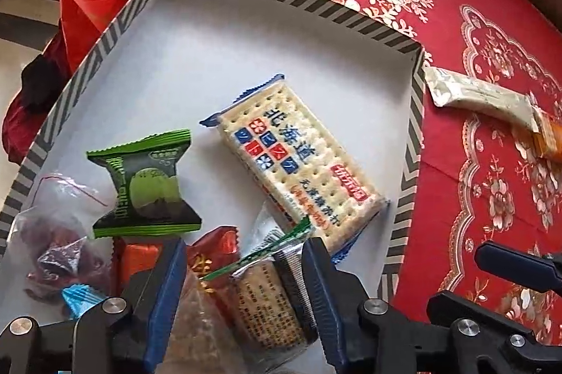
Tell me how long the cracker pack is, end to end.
11.0 cm, roughly.
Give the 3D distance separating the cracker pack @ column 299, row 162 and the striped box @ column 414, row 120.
Somewhere around 9.5 cm.
